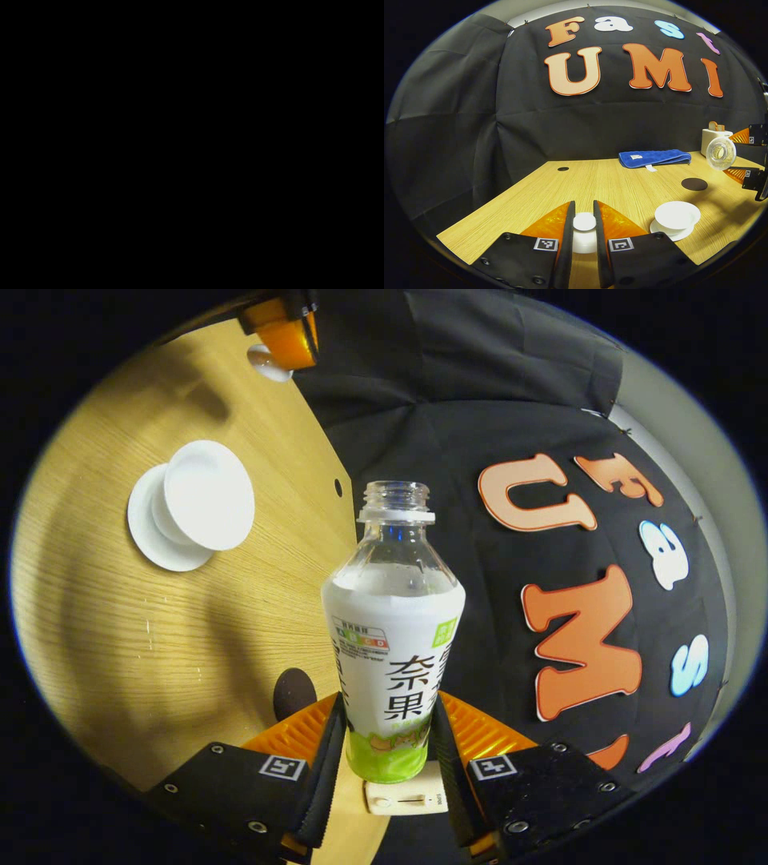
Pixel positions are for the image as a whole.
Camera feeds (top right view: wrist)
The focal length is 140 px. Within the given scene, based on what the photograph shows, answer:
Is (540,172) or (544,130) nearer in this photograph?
(540,172)

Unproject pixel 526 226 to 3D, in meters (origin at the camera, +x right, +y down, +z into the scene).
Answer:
(-0.115, 0.209, 0.233)

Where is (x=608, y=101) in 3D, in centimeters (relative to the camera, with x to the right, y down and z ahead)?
(16.4, -25.3, 63.3)

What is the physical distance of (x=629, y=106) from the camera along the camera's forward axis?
617 mm

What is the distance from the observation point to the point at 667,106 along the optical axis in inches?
21.89

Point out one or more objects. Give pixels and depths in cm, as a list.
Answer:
- uncovered teacup (676, 216): 14.8 cm
- teacup lid (584, 221): 9.9 cm

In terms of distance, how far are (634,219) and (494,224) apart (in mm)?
336

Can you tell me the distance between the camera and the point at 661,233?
55 mm

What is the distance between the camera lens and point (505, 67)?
622 mm

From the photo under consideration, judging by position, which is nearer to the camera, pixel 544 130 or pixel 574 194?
pixel 574 194

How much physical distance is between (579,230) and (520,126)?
749 millimetres

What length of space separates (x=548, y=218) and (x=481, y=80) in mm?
806

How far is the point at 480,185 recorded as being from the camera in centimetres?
52.2

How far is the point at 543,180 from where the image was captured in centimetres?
53.6

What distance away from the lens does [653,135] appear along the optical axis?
2.081ft

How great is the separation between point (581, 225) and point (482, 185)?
0.69 metres

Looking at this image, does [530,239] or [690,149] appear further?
[690,149]

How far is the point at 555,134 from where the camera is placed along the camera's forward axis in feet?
2.45
